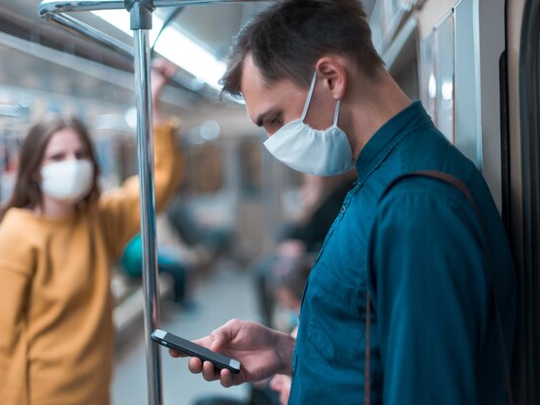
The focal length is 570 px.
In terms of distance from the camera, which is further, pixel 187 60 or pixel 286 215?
pixel 286 215

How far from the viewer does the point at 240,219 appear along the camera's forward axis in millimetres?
9123

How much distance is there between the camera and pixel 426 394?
0.77 metres

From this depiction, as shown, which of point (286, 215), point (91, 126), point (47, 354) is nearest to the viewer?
point (47, 354)

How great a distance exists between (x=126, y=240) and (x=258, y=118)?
1310 millimetres

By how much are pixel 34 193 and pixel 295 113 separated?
4.47 feet

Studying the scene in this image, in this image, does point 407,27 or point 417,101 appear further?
point 407,27

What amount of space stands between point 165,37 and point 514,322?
1683 mm

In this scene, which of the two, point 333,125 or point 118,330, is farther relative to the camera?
point 118,330

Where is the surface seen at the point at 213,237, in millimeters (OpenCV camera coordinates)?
(-894, 550, 8908)

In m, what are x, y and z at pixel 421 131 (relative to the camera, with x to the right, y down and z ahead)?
(0.25, -0.12, 0.93)

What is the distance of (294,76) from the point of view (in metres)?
0.99

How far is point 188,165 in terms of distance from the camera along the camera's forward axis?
9413 millimetres

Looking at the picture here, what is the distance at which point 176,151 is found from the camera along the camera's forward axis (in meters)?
2.24

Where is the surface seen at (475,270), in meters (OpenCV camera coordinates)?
(0.29, 0.10, 0.79)

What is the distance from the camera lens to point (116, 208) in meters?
2.21

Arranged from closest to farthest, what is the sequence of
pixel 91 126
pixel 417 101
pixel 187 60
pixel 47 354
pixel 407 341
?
1. pixel 407 341
2. pixel 417 101
3. pixel 47 354
4. pixel 187 60
5. pixel 91 126

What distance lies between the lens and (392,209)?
800 millimetres

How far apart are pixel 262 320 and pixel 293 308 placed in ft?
6.20

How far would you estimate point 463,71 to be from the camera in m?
1.31

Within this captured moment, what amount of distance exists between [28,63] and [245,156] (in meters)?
6.10

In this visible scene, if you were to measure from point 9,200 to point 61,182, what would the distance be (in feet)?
0.91

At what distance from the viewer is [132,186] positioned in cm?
229
